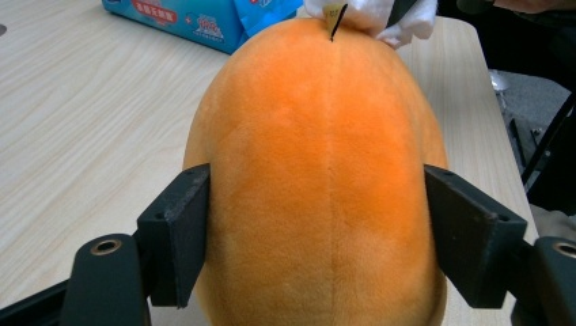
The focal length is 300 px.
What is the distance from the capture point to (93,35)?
31.0cm

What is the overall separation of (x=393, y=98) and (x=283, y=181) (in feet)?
0.123

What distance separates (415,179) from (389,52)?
0.053 metres

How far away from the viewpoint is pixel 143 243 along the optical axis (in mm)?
63

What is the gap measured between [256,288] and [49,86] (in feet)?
0.948

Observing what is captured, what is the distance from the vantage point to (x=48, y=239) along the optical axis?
0.163m

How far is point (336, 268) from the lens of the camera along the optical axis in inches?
2.45

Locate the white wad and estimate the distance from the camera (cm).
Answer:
(370, 14), 9.4 cm

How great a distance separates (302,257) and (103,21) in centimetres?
38.7

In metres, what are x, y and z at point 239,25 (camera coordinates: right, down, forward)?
(-0.044, -0.127, 0.271)

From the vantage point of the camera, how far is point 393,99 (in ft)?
0.257

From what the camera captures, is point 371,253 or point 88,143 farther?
point 88,143

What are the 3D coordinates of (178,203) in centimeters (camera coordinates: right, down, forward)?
(-2.5, 0.9, 6.8)

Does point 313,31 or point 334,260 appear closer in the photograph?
point 334,260

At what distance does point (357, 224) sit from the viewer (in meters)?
0.065

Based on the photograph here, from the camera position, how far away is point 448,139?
23.2 centimetres

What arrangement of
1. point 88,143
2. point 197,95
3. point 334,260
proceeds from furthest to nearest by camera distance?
1. point 197,95
2. point 88,143
3. point 334,260

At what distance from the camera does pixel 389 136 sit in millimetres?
73
